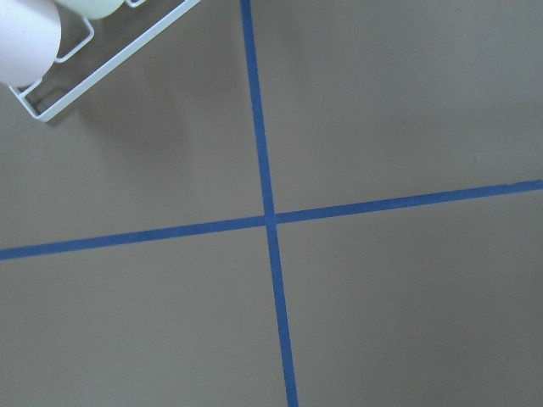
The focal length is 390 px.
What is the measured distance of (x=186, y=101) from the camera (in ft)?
1.26

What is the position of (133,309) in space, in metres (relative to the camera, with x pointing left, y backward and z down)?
(0.131, -0.374, 0.098)

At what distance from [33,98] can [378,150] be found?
0.34m

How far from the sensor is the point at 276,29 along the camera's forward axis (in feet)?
1.28

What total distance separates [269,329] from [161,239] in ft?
0.44

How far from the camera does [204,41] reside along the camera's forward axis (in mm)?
387

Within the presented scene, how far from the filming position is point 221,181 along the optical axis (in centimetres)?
38.1

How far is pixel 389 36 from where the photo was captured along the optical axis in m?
0.39

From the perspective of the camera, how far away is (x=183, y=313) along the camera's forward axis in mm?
374

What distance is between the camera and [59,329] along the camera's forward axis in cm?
37.2

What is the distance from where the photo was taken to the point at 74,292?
37.3 cm

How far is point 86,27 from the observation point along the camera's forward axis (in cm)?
38.2

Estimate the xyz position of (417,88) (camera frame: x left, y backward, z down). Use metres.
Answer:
(-0.143, -0.389, -0.116)

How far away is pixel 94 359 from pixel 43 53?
269 mm

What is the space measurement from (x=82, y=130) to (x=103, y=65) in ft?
0.21

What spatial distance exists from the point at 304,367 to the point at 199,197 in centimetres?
19.0

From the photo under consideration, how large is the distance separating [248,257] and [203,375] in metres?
0.12

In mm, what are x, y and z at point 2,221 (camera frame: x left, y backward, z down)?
(258, -376, 15)
